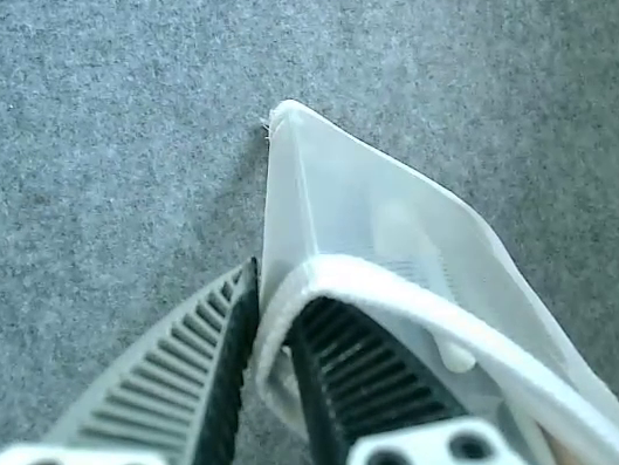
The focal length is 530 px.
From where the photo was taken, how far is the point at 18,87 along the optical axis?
24.4 centimetres

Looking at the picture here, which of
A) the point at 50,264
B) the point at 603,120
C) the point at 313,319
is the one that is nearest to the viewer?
the point at 313,319

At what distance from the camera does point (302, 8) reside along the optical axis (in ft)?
0.91

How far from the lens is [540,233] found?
0.951 ft

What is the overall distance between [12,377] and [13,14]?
165 millimetres

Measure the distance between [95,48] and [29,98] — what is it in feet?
0.12

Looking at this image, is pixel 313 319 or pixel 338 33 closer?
pixel 313 319

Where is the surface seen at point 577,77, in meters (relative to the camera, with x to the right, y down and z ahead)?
(0.157, -0.091, 0.308)

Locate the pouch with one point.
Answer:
[411, 230]

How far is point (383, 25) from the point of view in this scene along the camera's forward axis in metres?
0.29

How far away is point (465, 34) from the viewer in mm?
296

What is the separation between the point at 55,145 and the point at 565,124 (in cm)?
27.1

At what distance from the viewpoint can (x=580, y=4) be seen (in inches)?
12.38

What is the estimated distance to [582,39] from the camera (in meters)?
0.31

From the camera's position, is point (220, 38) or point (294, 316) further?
point (220, 38)

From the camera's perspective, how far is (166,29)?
260 mm

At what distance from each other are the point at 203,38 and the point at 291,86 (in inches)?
1.96

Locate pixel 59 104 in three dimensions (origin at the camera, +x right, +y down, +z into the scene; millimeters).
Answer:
(-116, -59, 247)
